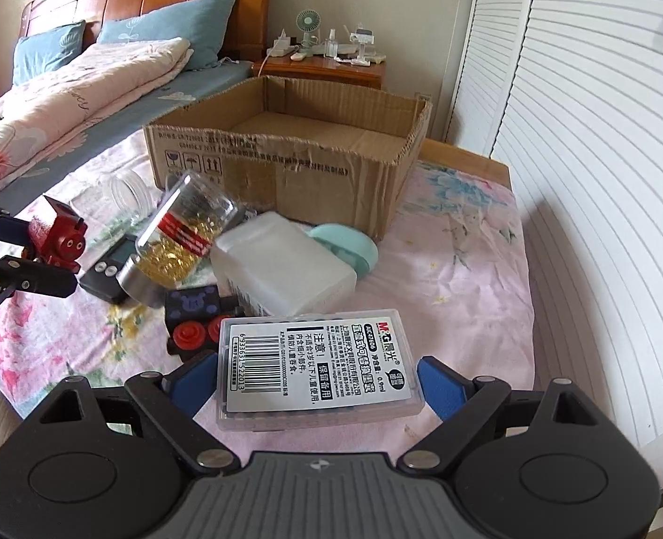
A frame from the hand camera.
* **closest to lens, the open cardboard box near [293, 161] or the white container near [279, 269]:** white container
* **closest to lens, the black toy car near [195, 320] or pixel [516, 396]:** pixel [516, 396]
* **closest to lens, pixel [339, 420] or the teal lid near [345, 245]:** pixel [339, 420]
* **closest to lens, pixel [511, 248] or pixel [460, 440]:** pixel [460, 440]
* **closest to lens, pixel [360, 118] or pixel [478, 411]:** pixel [478, 411]
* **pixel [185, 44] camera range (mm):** 990
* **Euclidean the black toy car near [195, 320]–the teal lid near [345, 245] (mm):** 124
